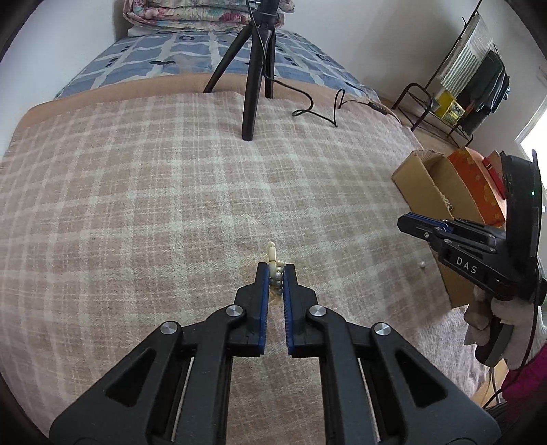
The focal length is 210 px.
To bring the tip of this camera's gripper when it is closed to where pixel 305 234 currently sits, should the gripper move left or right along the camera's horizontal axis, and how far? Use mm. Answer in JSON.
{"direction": "right", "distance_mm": 32}

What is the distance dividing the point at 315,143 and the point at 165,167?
0.21 meters

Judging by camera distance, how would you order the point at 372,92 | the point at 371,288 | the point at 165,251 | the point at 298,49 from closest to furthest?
the point at 165,251 → the point at 371,288 → the point at 372,92 → the point at 298,49

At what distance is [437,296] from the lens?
0.22 metres

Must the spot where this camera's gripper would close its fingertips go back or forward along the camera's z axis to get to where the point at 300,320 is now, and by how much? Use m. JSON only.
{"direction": "back", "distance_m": 0.053}

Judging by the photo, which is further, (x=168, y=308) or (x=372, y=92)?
(x=372, y=92)

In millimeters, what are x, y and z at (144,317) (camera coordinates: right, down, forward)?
(-104, 81, 130)

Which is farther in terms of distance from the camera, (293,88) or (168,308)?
(293,88)

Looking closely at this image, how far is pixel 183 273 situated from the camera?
0.523 feet

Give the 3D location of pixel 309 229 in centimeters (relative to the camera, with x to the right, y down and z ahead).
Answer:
(3.6, 1.4, 21.7)

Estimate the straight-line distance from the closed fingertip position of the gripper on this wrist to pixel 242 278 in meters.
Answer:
0.05

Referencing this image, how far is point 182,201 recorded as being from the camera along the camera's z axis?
19.2 centimetres

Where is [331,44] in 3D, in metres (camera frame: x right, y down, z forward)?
(0.441, -1.325, 1.189)

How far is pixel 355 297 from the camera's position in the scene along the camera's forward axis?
0.19 m

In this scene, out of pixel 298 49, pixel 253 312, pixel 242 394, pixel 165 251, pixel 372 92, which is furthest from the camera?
pixel 298 49

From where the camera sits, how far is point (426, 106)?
1.31 m

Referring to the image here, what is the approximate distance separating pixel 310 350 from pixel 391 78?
2.30m

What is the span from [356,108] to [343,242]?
1.232 feet

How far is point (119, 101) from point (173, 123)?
135 mm

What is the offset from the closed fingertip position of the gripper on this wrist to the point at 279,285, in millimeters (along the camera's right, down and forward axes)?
(3, 5, -14)

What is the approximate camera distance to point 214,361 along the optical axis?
5.1 centimetres

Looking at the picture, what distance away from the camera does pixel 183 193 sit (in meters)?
0.20

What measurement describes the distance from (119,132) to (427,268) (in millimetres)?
468

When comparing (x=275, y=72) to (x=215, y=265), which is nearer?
(x=215, y=265)

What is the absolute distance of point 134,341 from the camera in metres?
0.12

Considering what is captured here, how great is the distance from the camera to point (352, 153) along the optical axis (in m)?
0.32

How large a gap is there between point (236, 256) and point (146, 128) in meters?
0.21
